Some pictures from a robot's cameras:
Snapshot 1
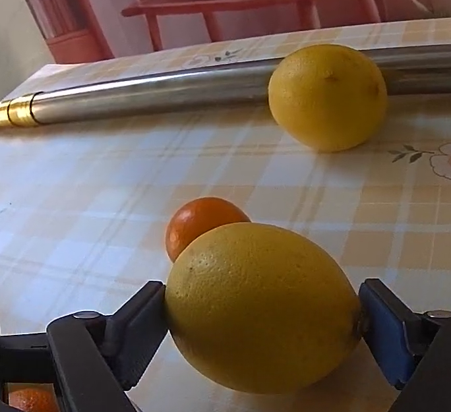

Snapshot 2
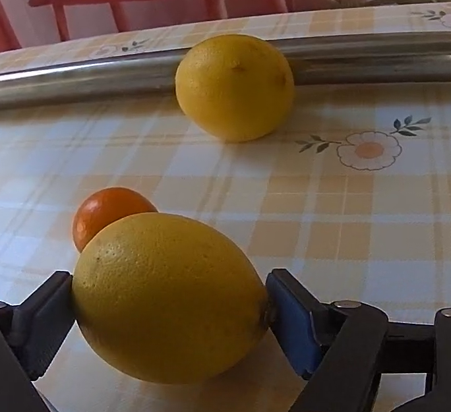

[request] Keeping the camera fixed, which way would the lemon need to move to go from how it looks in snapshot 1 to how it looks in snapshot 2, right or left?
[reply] left
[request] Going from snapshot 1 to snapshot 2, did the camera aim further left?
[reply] no
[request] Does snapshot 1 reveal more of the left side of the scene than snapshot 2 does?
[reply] yes
